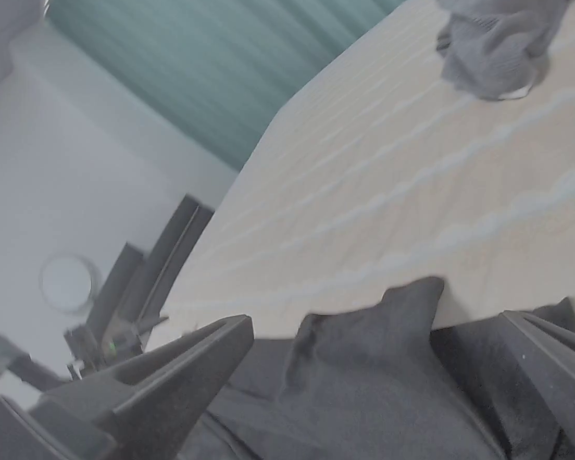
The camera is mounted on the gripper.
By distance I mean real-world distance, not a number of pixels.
[INFO] Euclidean distance the spot at pixel <425, 75> to the spot at pixel <127, 119>: 270 cm.
[INFO] the spot at pixel <313, 33> observed depth: 130 cm.
[INFO] camera proximity the spot at pixel <309, 52> vs the spot at pixel <169, 182>: The spot at pixel <309, 52>.
[INFO] more distant of the spot at pixel <425, 75> / the spot at pixel <204, 17>: The spot at pixel <204, 17>.
[INFO] the spot at pixel <360, 250> distance from viewpoint: 24 cm.
